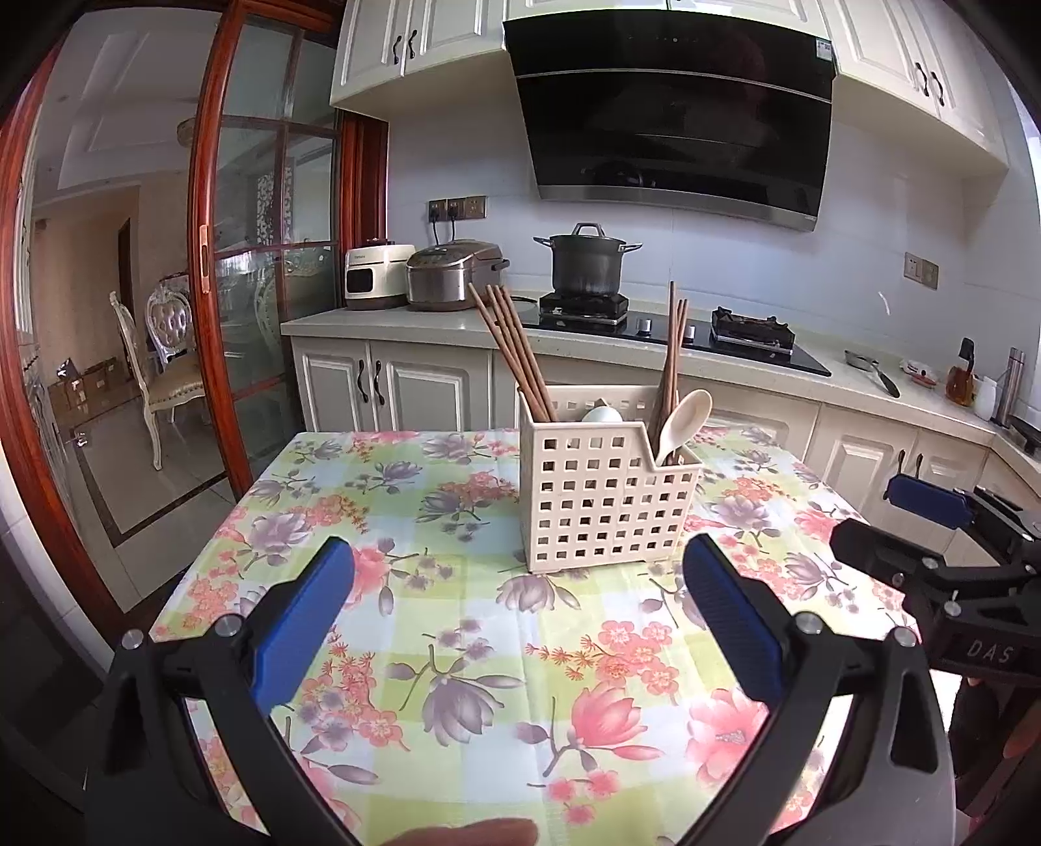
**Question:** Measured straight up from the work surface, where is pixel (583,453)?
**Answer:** Pixel (583,453) is 125 mm above the work surface.

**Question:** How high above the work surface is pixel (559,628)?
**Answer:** Relative to the work surface, the height of pixel (559,628) is 0 mm.

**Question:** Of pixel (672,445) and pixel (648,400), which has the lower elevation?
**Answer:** The one that's lower is pixel (672,445).

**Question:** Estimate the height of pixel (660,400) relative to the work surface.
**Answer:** Relative to the work surface, the height of pixel (660,400) is 141 mm.

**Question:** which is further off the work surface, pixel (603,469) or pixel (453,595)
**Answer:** The one that's higher is pixel (603,469).

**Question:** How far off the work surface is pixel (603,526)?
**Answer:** Pixel (603,526) is 54 mm above the work surface.

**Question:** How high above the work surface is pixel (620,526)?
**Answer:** Measured up from the work surface, pixel (620,526) is at 53 mm.

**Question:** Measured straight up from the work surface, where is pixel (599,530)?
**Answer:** Relative to the work surface, the height of pixel (599,530) is 50 mm.

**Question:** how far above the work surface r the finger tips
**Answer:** The fingertips are 176 mm off the work surface.

